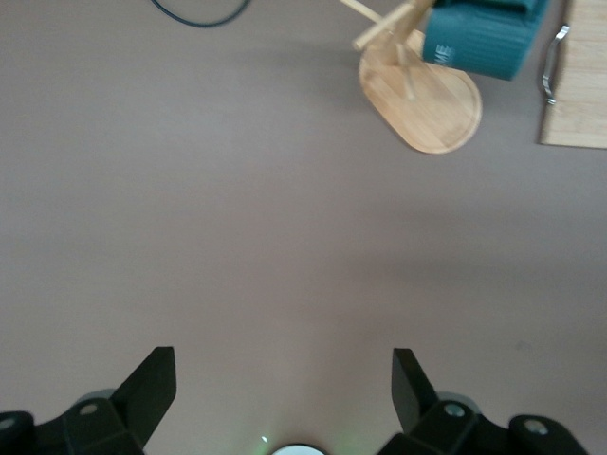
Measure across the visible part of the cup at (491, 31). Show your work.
Actual span ≈ 10.0 cm
Opposite edges: (429, 18), (533, 41)
Span in the image = sqrt((533 - 429)^2 + (41 - 18)^2) = 107 px
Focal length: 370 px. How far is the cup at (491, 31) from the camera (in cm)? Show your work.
Distance from the camera = focal length * actual span / span in the image = 370 * 10.0 / 107 = 34.6 cm
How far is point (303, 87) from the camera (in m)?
0.604
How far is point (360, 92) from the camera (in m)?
0.601
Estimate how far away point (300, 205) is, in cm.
64.1
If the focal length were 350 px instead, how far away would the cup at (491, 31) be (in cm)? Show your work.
Distance from the camera = focal length * actual span / span in the image = 350 * 10.0 / 107 = 32.7 cm
